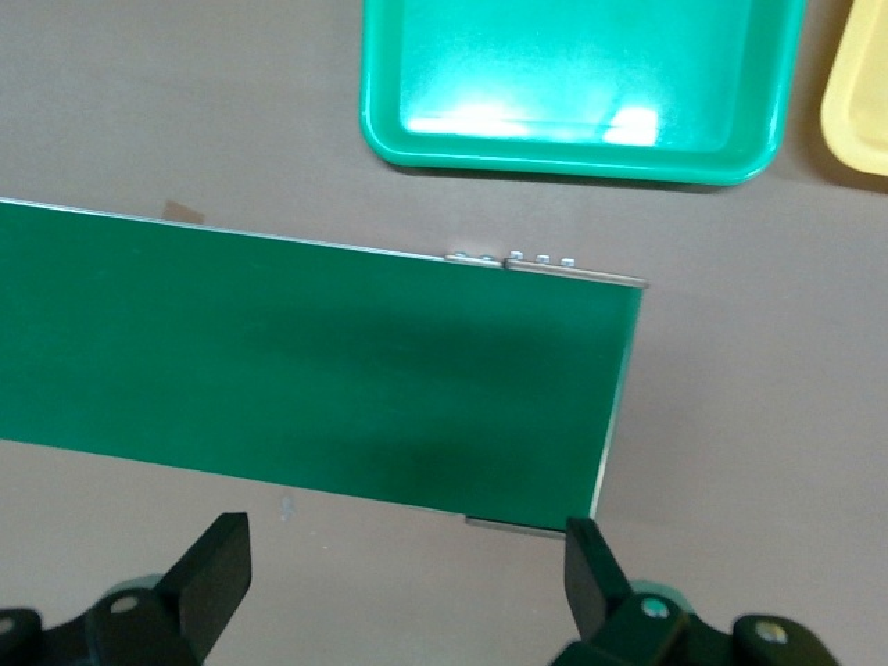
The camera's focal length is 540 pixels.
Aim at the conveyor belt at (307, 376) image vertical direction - Up.
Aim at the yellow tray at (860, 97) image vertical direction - Up.
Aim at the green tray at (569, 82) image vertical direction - Up.
